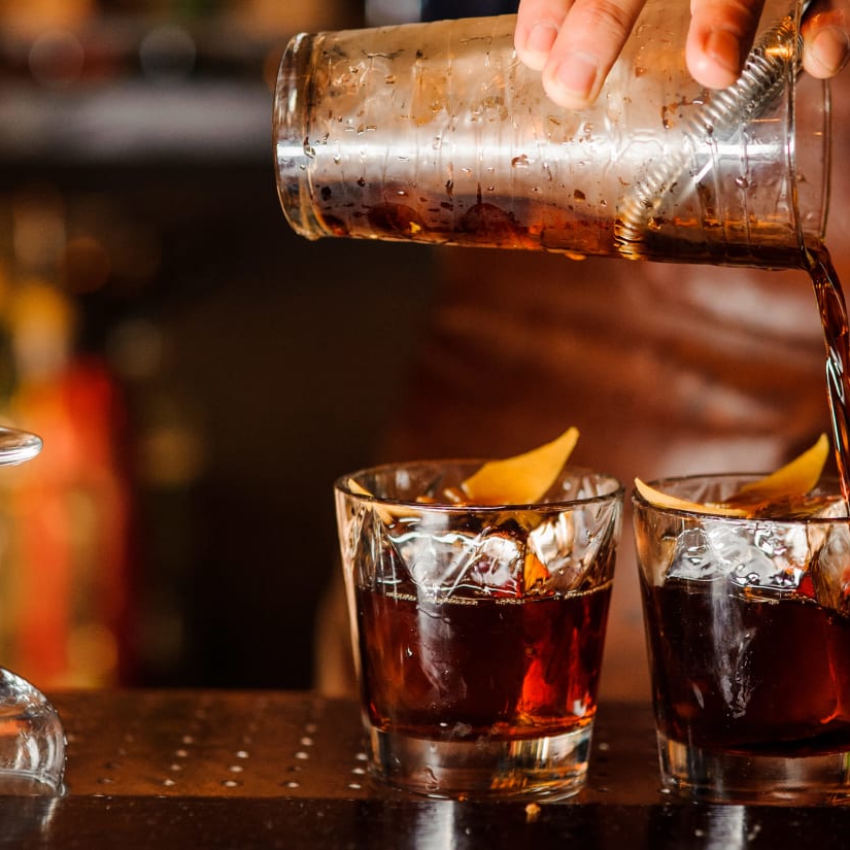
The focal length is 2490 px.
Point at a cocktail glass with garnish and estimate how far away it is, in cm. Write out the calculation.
Position in the image: (480, 619)
Endpoints: (480, 461), (480, 795)
Size in pixels = 795 - 461 = 334 px
Real size ≈ 10.1 cm
Depth = focal length * real size / size in pixels = 2490 * 10.1 / 334 = 75.3 cm
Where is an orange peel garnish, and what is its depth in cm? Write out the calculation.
Position in the image: (754, 490)
Endpoints: (649, 504), (822, 469)
Size in pixels = sqrt((822 - 649)^2 + (504 - 469)^2) = 177 px
Real size ≈ 5.6 cm
Depth = focal length * real size / size in pixels = 2490 * 5.6 / 177 = 78.8 cm
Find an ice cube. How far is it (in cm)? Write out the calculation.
Position in the image: (463, 561)
Endpoints: (397, 551), (522, 565)
Size in pixels = sqrt((522 - 397)^2 + (565 - 551)^2) = 126 px
Real size ≈ 3.7 cm
Depth = focal length * real size / size in pixels = 2490 * 3.7 / 126 = 73.1 cm
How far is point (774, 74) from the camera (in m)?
0.768
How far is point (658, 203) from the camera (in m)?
0.769
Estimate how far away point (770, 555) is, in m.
0.732
